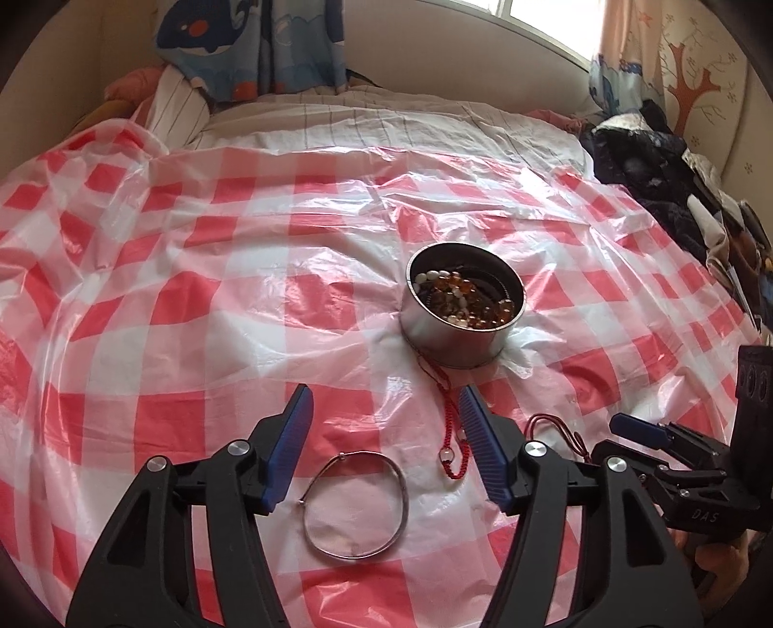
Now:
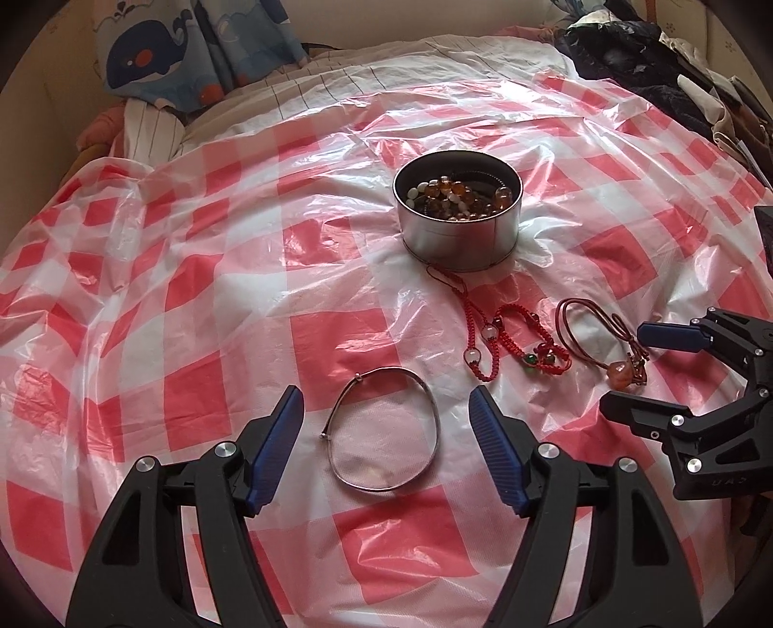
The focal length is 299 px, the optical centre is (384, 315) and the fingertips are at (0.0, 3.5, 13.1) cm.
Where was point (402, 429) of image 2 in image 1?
[372, 507]
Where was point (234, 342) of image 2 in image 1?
[223, 389]
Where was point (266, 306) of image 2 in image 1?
[264, 365]
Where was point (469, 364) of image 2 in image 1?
[442, 462]
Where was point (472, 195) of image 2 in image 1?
[475, 295]
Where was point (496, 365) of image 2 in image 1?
[465, 466]
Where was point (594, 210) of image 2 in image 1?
[580, 329]
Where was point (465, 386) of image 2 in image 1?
[433, 479]
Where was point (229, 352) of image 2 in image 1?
[216, 397]
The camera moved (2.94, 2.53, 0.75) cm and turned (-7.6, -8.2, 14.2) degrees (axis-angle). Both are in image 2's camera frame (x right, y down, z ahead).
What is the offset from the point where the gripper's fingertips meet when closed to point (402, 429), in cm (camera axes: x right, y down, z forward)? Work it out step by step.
Same point in image 1: (372, 507)
Lens distortion: too large to triangulate
Depth: about 14.1 cm
Right of the camera: about 0.9 cm
Down from the camera: about 5.7 cm
From the fingertips = (right, down, depth) - fingertips = (0.9, 5.7, 14.1) - (0.0, 3.5, 13.1) = (0.9, 2.2, 1.0) cm
Is that point where the fingertips would close? no
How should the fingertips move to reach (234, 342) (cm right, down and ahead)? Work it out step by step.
Same point in image 1: (223, 389)
Lens distortion: significant, but it mostly cancels in the depth
With the camera's turn undone = (223, 389) rotated by (7.6, 8.2, -14.2) degrees = (294, 374)
Parallax in x = 294 - 234 = 60 px
Pixels from centre = 294 - 384 = -90 px
Depth = (focal length * move right - pixels from centre * move ahead) / parallax = (299 * 2.94 - (-90) * 0.75) / 60 = (879.06 - (-67.5)) / 60 = 946.56 / 60 = 15.8 cm
Right of the camera: about -8.8 cm
Down from the camera: about 1.6 cm
From the fingertips = (right, down, depth) - fingertips = (-8.8, 1.6, 15.8) - (0.0, 3.5, 13.1) = (-8.8, -1.9, 2.7) cm
Is that point where the fingertips would close? no
